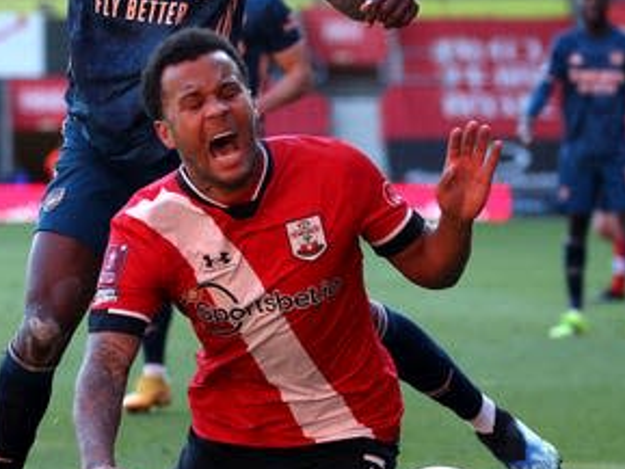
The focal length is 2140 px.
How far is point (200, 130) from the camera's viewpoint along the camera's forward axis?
4913mm

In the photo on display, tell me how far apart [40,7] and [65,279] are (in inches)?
1395

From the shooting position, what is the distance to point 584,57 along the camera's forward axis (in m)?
14.2

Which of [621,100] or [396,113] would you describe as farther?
[396,113]

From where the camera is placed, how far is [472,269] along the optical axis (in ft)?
72.6

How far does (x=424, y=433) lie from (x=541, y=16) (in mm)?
34027

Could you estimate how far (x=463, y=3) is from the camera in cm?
4228

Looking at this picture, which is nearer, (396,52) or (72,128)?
(72,128)

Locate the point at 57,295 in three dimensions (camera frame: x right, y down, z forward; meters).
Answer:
(-0.68, 0.16, 5.68)

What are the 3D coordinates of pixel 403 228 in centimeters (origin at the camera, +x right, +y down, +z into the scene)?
(22, -2, 513)

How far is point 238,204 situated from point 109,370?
51 centimetres

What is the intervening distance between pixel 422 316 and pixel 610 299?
6.54ft

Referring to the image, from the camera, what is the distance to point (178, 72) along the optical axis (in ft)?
16.2

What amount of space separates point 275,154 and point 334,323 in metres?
0.44

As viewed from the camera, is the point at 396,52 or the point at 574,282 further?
the point at 396,52

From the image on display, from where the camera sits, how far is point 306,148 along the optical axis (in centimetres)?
523

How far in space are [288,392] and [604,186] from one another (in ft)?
30.0

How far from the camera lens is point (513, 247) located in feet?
90.1

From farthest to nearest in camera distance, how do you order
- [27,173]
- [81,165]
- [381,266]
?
[27,173], [381,266], [81,165]

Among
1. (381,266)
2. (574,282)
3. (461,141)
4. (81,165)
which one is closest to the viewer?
(461,141)

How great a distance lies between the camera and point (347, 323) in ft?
17.4

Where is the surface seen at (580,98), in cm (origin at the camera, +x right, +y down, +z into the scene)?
(176, -90, 1412)

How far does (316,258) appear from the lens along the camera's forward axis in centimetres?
513
